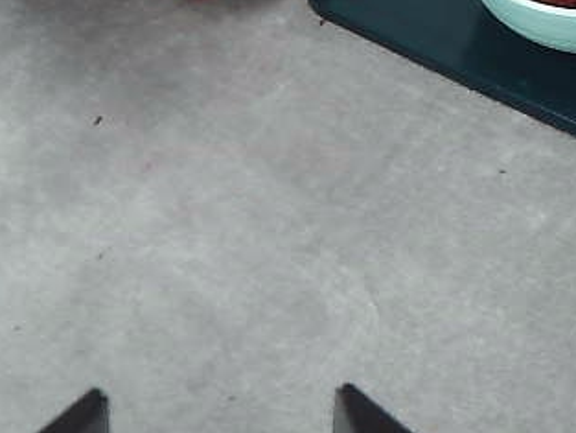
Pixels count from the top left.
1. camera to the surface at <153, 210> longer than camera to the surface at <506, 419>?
Yes
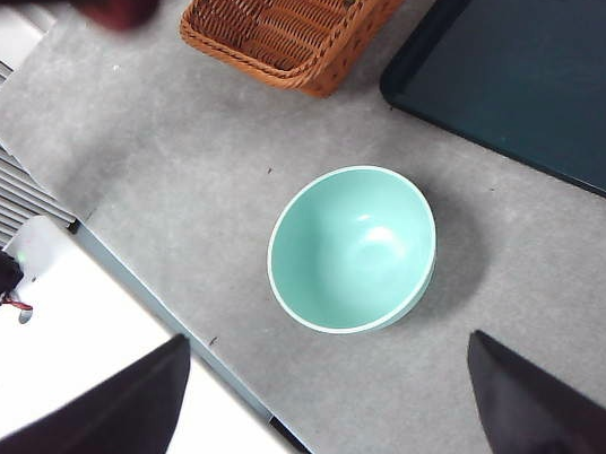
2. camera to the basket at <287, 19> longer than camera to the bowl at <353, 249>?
Yes
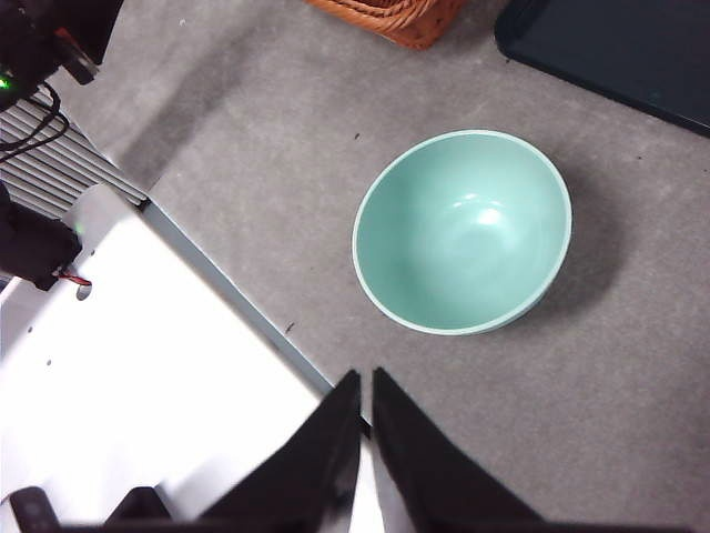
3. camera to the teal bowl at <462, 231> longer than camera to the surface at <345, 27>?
No
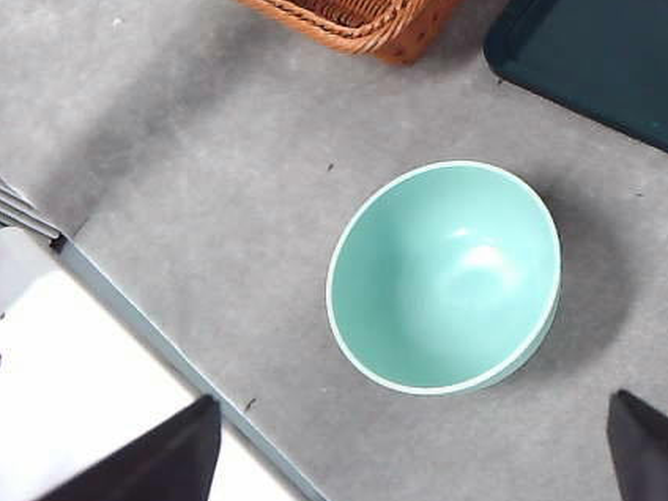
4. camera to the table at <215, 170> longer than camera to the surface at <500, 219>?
Yes
